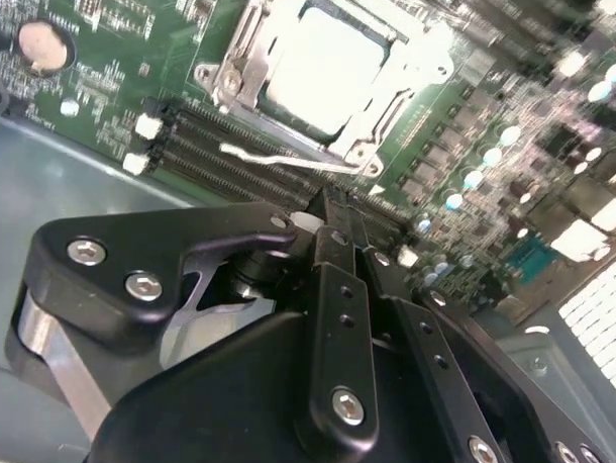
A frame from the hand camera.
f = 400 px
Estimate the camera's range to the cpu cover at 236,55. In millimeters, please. about 174 mm
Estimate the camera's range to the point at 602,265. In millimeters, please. about 196 mm
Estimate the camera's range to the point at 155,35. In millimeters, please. about 176 mm
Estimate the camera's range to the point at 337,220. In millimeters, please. about 134 mm
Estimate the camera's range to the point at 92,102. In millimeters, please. about 192 mm
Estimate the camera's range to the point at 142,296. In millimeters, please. about 67 mm
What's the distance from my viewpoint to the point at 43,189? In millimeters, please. about 181 mm
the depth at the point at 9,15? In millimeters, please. about 172 mm
